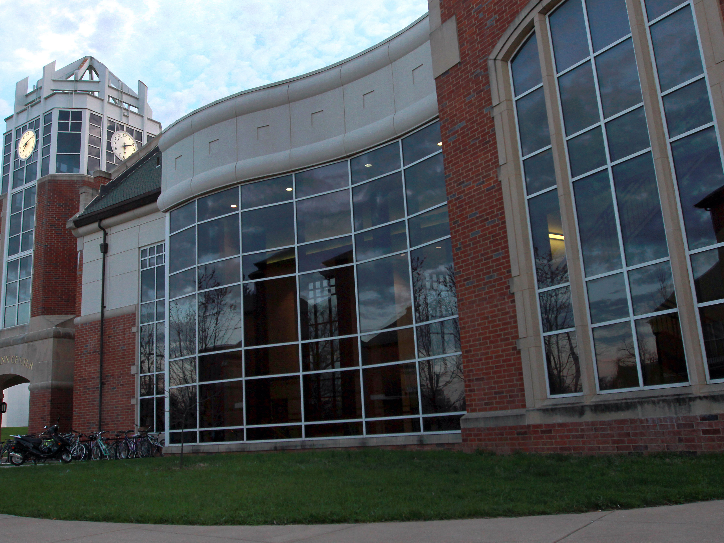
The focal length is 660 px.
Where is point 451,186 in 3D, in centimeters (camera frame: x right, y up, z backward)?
(165, 156, -1214)

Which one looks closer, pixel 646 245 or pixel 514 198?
pixel 646 245

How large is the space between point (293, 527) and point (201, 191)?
44.0 feet

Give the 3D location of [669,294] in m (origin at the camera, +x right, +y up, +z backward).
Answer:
(4.14, -0.31, -8.89)

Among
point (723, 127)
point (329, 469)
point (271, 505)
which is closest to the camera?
point (271, 505)

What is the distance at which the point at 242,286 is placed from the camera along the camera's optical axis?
16.8 m

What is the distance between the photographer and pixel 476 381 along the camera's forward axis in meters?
11.3

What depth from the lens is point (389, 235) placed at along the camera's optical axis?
1477 cm

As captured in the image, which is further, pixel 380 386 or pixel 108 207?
pixel 108 207

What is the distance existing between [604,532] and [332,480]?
4.58 m

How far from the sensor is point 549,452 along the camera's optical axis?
9852 millimetres

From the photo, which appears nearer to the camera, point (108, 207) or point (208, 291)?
point (208, 291)

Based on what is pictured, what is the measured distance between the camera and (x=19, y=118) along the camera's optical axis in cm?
3165

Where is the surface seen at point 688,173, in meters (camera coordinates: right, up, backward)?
(4.34, 1.30, -8.76)

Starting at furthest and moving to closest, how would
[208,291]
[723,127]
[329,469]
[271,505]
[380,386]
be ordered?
[208,291], [380,386], [329,469], [723,127], [271,505]

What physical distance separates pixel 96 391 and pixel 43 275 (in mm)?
7070

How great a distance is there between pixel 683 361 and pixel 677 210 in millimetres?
2002

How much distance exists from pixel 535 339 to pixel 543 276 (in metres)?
1.02

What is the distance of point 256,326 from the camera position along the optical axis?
54.3 feet

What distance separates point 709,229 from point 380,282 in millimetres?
7526

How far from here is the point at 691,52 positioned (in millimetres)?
8854

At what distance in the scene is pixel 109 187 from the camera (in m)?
27.3

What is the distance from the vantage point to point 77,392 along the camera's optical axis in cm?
2317
